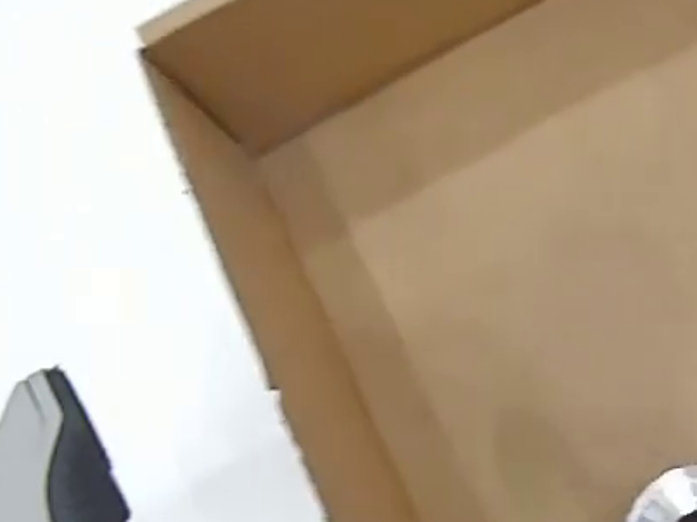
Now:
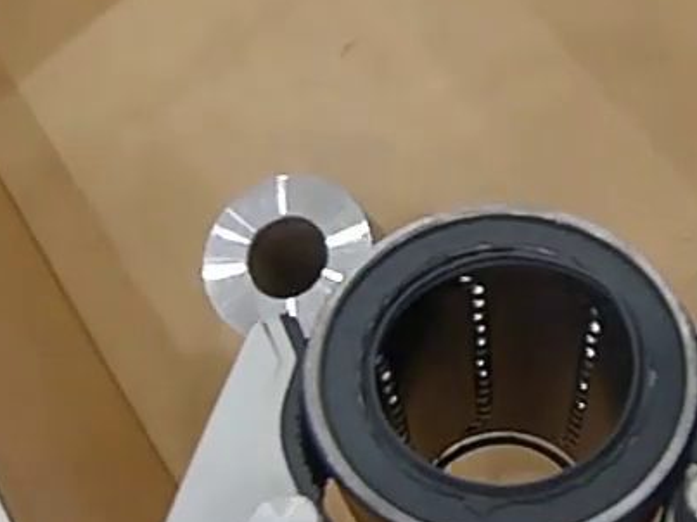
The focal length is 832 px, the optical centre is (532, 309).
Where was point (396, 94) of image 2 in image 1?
out of view
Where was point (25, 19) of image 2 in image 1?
[362, 163]
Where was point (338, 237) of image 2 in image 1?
out of view
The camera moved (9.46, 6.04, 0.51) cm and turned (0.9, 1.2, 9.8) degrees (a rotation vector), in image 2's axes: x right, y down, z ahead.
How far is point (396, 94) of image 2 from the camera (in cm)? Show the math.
Same point in image 1: out of view, so can't triangulate
Estimated depth ~ 23.3 cm
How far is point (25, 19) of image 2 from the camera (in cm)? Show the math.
Same point in image 1: (362, 163)
Lens distortion: small
Without the rotation = (362, 163) rotated by (-0.9, -1.2, -9.8) degrees = (323, 208)
Disparity in x = 323 - 25 = 298 px
Pixels from centre = 323 - 532 = -209 px
Depth = (focal length * move right - pixels from centre * move ahead) / disparity = (832 * 9.46 - (-209) * 0.51) / 298 = (7870.72 - (-106.59)) / 298 = 7977.31 / 298 = 26.8 cm
